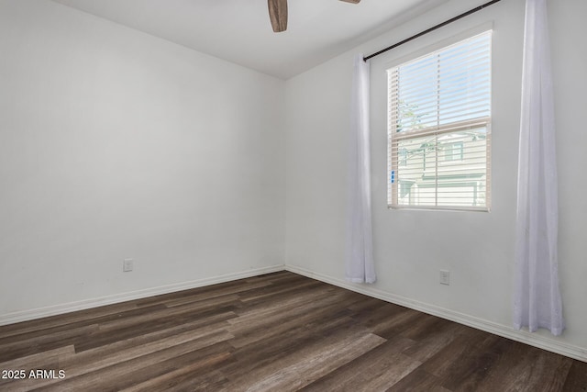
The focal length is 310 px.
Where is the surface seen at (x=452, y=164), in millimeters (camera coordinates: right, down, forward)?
(1325, -260, 2564)

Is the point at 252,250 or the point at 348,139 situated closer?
the point at 348,139

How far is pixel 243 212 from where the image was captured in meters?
3.86

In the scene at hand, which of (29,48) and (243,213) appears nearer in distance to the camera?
(29,48)

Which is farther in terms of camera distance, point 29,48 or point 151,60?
point 151,60

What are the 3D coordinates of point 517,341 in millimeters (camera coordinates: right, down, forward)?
(1551, 1009, 2131)

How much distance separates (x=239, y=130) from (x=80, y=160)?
1.73 meters

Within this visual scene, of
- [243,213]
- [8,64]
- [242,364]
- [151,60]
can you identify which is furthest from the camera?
[243,213]

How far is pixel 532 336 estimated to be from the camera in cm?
209

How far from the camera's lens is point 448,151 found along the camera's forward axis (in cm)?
260

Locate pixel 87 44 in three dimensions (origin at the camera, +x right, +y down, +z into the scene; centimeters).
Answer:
(-185, -136, 277)

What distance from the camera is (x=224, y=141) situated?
3.71m

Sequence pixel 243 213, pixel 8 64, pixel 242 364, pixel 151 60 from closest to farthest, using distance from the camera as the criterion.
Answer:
pixel 242 364, pixel 8 64, pixel 151 60, pixel 243 213

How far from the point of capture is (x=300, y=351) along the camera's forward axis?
2004mm

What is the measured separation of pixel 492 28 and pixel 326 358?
2616 millimetres

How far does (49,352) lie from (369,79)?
3443 millimetres

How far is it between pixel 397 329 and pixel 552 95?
6.26 ft

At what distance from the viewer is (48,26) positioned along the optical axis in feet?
8.48

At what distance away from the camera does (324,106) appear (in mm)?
3717

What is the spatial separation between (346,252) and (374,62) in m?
1.96

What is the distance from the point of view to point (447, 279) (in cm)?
255

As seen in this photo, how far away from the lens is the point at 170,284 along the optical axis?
10.7 ft

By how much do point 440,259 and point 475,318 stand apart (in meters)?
0.49
